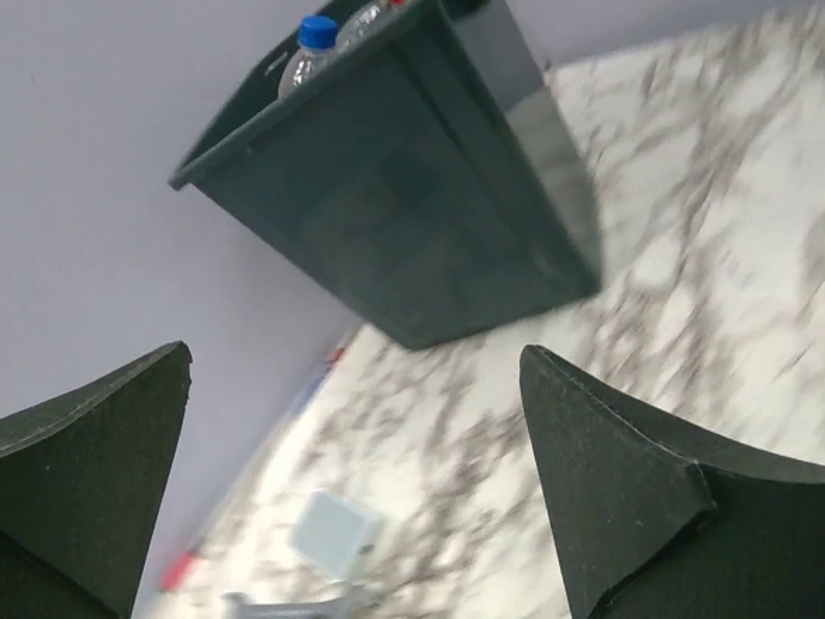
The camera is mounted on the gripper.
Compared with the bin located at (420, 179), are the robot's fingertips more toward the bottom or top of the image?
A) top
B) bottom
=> B
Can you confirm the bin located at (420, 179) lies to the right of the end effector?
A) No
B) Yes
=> B
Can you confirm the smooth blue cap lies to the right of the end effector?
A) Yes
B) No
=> B
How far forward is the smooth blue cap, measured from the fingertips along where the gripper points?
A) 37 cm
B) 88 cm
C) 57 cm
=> A
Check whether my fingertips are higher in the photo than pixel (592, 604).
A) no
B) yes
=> B
